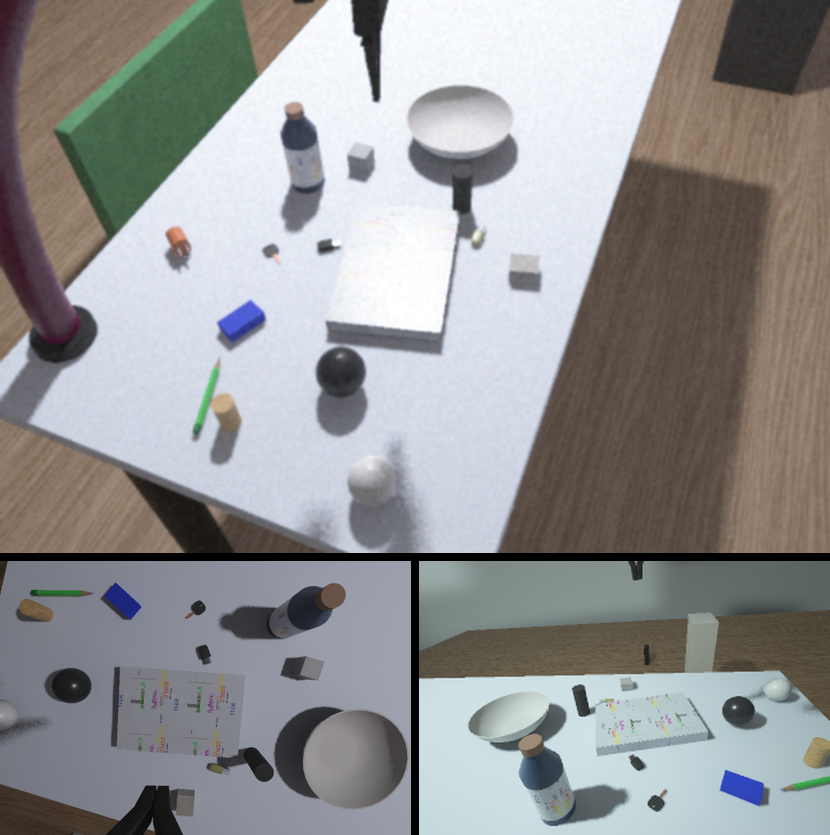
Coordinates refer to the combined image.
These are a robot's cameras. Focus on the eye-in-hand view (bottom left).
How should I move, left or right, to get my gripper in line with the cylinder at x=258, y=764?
Right
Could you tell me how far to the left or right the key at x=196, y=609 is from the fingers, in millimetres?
Right by 37 millimetres
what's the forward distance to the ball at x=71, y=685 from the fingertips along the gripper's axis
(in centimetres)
25.6 centimetres
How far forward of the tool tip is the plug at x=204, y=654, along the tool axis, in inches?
11.9 inches
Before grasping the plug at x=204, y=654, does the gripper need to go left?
No
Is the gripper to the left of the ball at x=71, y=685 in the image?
No
